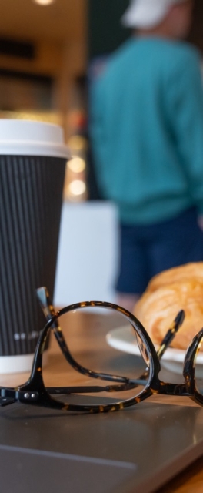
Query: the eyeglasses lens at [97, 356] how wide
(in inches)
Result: 1.9 inches.
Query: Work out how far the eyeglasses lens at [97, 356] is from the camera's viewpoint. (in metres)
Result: 0.482 metres.
